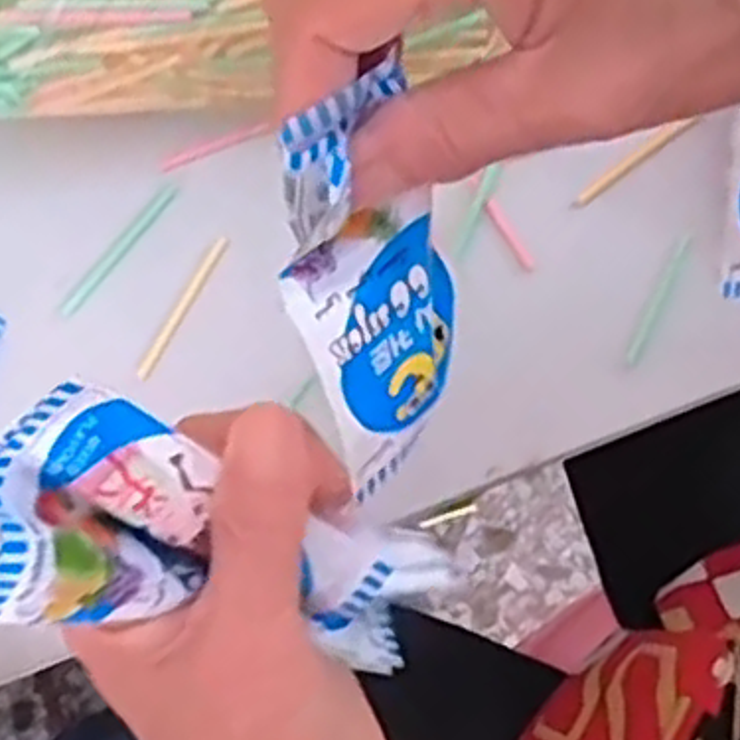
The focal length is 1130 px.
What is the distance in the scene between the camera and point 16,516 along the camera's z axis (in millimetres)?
235

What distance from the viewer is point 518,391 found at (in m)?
0.422

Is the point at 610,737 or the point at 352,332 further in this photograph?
the point at 610,737

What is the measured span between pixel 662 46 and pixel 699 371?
23.5 cm

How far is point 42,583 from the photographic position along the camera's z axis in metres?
0.235

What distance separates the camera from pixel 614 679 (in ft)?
1.544

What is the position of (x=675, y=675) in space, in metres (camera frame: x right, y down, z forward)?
(0.118, 0.118, 0.438)

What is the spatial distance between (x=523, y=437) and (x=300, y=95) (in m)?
0.222

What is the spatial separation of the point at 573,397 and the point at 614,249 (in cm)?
5.8

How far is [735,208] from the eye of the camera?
1.378ft

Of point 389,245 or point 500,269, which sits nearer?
point 389,245

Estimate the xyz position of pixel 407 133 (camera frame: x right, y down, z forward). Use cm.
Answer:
(0.8, -4.9, 23.3)

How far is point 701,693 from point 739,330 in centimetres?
13.4

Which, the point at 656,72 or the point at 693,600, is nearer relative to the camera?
the point at 656,72

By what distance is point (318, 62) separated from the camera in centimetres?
21.8

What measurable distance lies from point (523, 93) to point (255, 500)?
10.5 cm

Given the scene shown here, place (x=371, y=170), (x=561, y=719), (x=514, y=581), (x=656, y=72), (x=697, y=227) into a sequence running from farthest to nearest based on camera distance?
(x=514, y=581) > (x=561, y=719) > (x=697, y=227) > (x=371, y=170) > (x=656, y=72)

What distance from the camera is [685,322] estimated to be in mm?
427

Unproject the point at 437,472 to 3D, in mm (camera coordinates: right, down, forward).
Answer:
(24, 37, 408)

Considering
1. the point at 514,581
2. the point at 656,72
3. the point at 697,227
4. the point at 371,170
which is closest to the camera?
the point at 656,72

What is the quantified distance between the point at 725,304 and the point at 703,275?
14mm

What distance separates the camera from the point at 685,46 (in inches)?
8.28

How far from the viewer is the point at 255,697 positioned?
254 millimetres
